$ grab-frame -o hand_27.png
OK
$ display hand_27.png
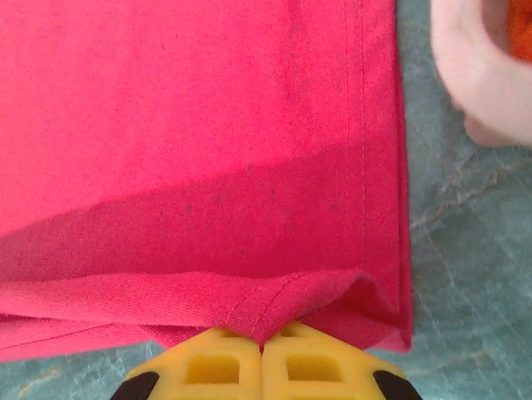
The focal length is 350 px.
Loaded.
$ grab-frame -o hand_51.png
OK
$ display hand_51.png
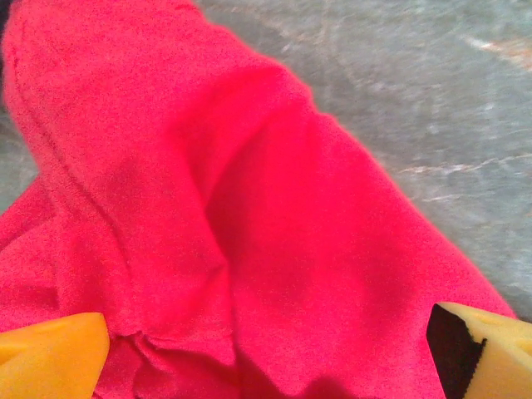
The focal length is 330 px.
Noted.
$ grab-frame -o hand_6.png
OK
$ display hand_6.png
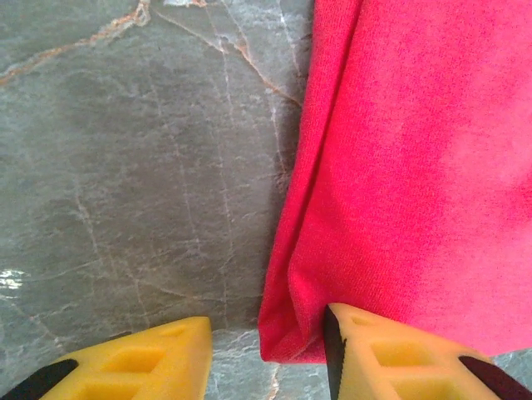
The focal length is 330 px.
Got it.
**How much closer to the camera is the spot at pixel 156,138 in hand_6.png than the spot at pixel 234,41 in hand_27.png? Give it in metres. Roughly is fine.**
0.09

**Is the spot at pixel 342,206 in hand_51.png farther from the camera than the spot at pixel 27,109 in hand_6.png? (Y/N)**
Y

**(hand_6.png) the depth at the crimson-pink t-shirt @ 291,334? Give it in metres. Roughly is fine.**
0.09

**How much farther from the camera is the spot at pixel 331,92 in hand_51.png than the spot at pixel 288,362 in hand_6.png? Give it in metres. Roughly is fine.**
0.03

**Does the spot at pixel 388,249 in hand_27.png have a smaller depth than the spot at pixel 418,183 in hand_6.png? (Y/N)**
N

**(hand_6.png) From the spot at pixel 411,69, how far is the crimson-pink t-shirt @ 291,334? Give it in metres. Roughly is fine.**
0.08

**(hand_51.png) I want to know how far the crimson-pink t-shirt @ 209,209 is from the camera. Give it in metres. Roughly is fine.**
0.11

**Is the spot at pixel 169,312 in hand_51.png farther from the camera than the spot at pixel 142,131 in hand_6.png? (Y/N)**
Y

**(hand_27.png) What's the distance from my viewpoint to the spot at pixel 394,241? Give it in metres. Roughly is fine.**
0.13

